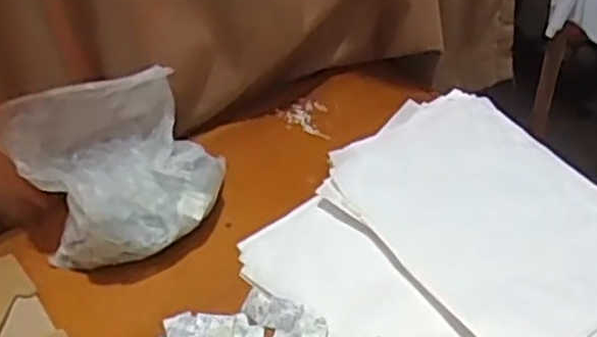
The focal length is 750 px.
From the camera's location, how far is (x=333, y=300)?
0.827 metres

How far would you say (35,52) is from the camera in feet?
2.790

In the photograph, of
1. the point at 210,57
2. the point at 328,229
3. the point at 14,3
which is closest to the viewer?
the point at 14,3

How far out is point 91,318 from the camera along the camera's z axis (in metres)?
0.848

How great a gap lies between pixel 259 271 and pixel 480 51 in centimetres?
57.3

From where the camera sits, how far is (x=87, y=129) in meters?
0.895

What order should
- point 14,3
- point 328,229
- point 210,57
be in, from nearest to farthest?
1. point 14,3
2. point 328,229
3. point 210,57

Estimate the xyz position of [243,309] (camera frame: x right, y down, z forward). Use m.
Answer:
(-0.057, 0.156, 0.844)

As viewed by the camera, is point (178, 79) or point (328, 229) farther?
point (178, 79)

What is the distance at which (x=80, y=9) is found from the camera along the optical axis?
2.778 feet

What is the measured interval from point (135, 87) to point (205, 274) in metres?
0.226

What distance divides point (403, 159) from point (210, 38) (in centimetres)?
28.3

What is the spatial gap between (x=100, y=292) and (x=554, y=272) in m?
0.506

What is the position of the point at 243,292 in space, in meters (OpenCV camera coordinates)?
(-0.058, 0.140, 0.863)

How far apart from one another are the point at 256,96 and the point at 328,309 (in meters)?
0.359

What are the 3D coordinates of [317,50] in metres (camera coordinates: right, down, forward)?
(0.031, -0.160, 1.044)

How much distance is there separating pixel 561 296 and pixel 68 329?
0.526m

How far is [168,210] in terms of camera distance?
0.885 meters

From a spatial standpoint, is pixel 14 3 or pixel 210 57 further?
pixel 210 57

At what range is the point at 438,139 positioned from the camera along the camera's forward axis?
38.45 inches

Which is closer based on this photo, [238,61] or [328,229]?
[328,229]

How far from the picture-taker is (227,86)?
1036 mm

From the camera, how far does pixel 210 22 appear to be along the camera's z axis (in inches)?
37.70
